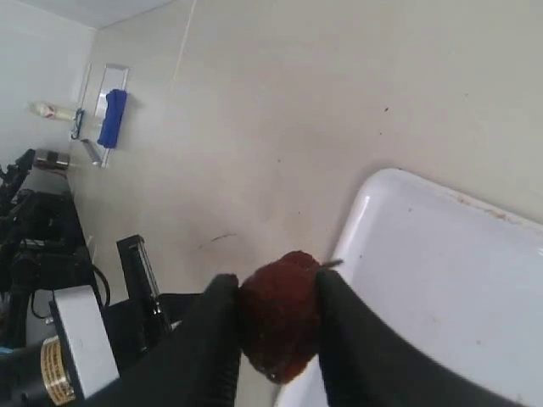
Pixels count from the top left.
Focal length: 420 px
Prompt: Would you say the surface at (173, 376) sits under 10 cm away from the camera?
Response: Yes.

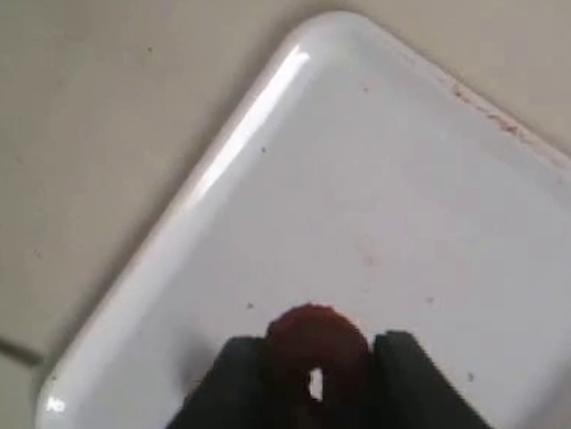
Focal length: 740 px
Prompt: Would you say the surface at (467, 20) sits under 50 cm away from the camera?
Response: Yes.

